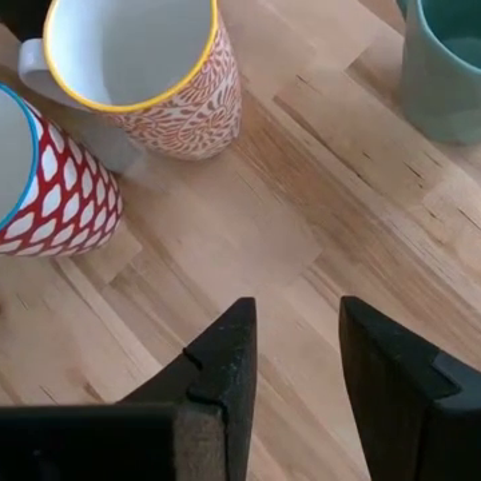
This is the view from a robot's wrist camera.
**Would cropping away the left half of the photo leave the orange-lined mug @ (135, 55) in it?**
No.

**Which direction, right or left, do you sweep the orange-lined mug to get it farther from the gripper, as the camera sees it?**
Left.

